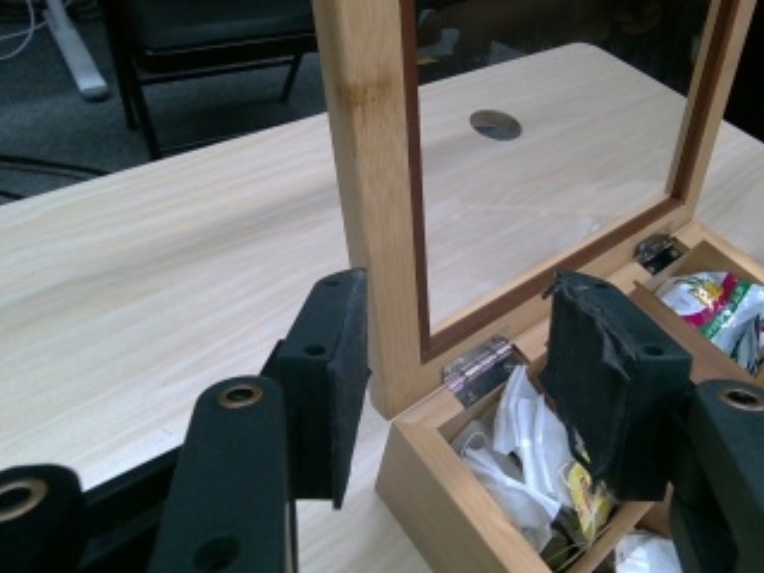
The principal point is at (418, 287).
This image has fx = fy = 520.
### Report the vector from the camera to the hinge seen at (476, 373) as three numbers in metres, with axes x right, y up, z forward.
(0.024, -0.036, 0.215)

